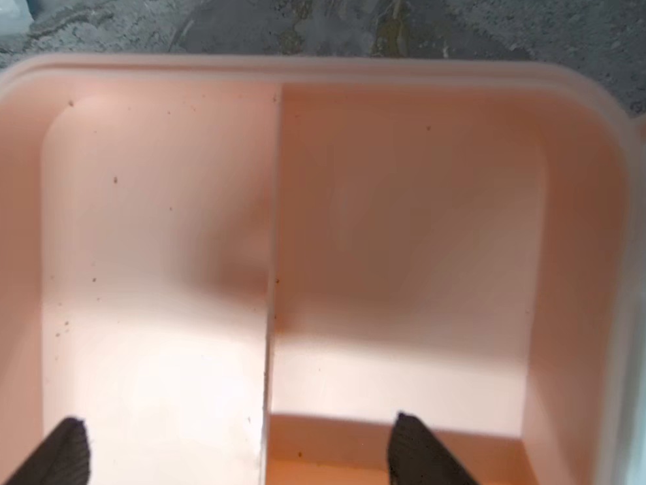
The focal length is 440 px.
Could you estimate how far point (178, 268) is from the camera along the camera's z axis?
13.0 cm

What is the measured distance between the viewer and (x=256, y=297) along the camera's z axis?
133 mm

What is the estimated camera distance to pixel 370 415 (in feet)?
0.468

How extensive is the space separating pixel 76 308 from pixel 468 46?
0.208m

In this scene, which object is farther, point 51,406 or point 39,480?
point 51,406

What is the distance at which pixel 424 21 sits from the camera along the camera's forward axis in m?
0.221

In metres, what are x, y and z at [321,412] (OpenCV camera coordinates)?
(-0.002, 0.048, 0.142)

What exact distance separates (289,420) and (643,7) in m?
0.240

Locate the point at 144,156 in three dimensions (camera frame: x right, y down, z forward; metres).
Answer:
(-0.054, -0.024, 0.122)

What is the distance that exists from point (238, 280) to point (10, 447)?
7.8cm

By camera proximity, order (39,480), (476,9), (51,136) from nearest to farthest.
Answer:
(39,480) → (51,136) → (476,9)

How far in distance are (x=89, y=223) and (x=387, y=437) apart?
0.109 m

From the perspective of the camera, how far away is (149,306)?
5.16 inches

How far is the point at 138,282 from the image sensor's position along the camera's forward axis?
0.129 meters

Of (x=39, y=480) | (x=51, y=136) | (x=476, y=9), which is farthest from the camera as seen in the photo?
(x=476, y=9)

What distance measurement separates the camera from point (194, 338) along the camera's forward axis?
134 mm

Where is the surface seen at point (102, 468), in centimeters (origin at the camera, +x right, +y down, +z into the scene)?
(-7.2, 6.8, 13.9)

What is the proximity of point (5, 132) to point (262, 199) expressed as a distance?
0.072 m

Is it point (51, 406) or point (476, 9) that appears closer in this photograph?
point (51, 406)

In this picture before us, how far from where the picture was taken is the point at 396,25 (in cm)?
22.0

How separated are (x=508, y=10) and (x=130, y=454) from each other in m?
0.242

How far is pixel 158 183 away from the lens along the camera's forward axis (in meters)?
0.124
